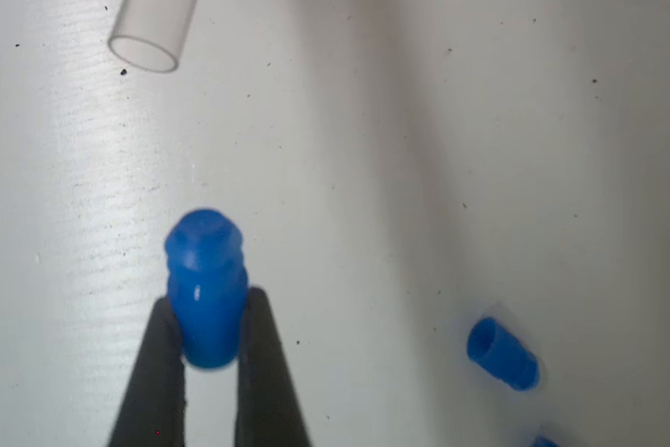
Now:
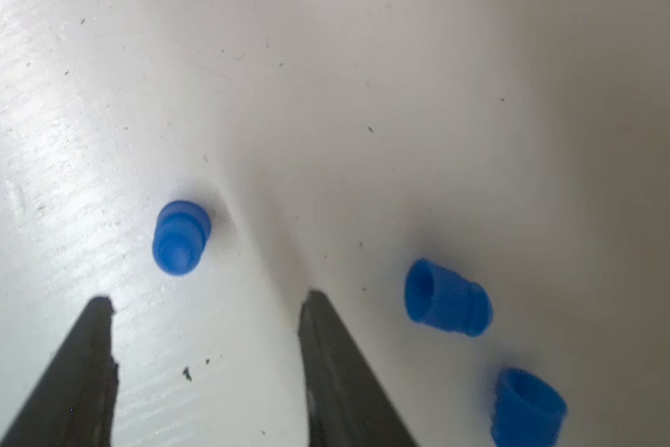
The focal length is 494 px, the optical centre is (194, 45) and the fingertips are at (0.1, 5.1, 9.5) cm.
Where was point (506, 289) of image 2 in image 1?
[560, 367]
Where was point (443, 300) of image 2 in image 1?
[497, 353]
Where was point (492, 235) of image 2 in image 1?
[552, 319]
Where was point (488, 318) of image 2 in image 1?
[534, 381]
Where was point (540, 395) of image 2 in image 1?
out of view
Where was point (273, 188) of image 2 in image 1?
[379, 227]
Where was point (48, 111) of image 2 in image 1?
[228, 117]
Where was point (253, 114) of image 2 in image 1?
[376, 166]
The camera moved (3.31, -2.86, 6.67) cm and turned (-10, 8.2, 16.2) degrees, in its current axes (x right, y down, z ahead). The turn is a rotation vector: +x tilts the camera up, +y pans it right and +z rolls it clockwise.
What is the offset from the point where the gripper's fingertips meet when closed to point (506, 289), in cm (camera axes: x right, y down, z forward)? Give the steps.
Match in image 1: (560, 367)
Lens distortion: small
Corrected for the turn = (560, 367) rotated by (10, -8.2, -16.2) degrees = (491, 150)
Shift in y = 150 − 289 = -139 px
Pixels from centre = 150 − 45 = 105 px
Depth = (focal length × move down − pixels from centre × move ahead) ÷ shift = (494 × (-2.86) − 105 × 6.67) ÷ (-139) = (-1412.84 − 700.35) ÷ (-139) = -2113.19 ÷ (-139) = 15.2 cm
Right of the camera ≈ 9.6 cm
Down from the camera ≈ 7.0 cm
Offset = (right, down, depth) − fingertips = (9.6, 7.0, 15.2) − (0.1, 5.1, 9.5) = (9.5, 1.9, 5.7) cm
Between the fingers? no
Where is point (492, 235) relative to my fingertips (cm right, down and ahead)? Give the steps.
Match in image 1: (552, 319)
Lens distortion: small
Corrected for the turn = (552, 319) rotated by (10, -8.2, -16.2) degrees = (479, 115)
Shift in y = 115 − 235 = -120 px
Pixels from centre = 115 − 45 = 70 px
Depth = (focal length × move down − pixels from centre × move ahead) ÷ shift = (494 × (-2.86) − 70 × 6.67) ÷ (-120) = (-1412.84 − 466.9) ÷ (-120) = -1879.74 ÷ (-120) = 15.7 cm
Right of the camera ≈ 9.4 cm
Down from the camera ≈ 5.6 cm
Offset = (right, down, depth) − fingertips = (9.4, 5.6, 15.7) − (0.1, 5.1, 9.5) = (9.3, 0.5, 6.2) cm
Between the fingers? no
